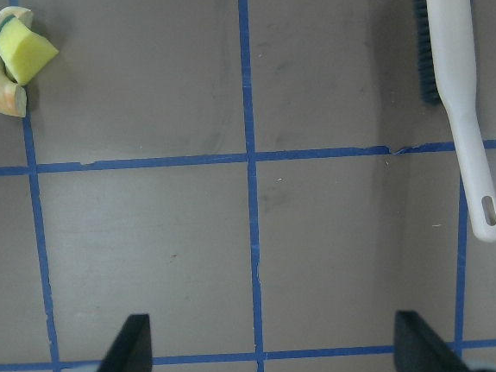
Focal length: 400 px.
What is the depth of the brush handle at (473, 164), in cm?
37.0
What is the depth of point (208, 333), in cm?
47.5
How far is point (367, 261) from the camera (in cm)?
46.2
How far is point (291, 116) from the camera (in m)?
0.44
